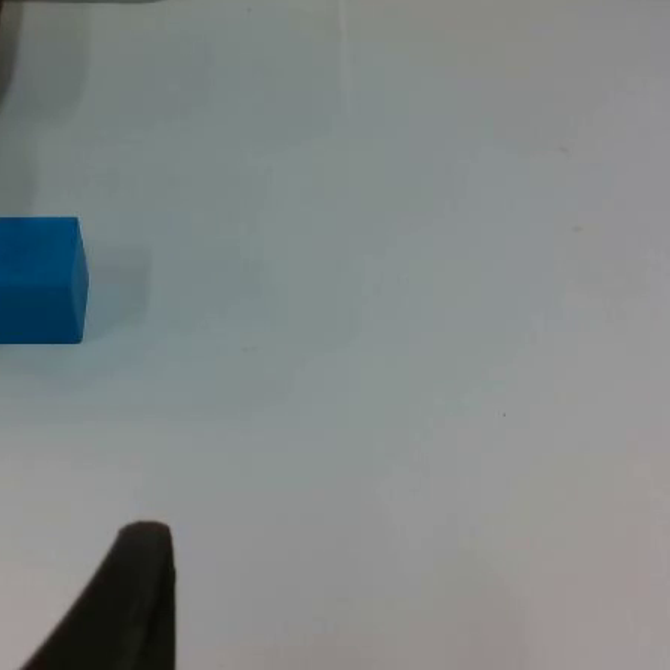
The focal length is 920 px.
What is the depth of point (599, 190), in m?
0.575
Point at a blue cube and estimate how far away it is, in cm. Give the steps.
Position in the image: (32, 270)
Opposite edges: (32, 218), (32, 343)
Apparent size = 343 - 218 = 125 px
Actual size ~ 6.7 cm
Distance from the camera = focal length * actual size / apparent size = 920 * 6.7 / 125 = 49.3 cm
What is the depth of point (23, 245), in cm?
47.9
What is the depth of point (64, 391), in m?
0.481
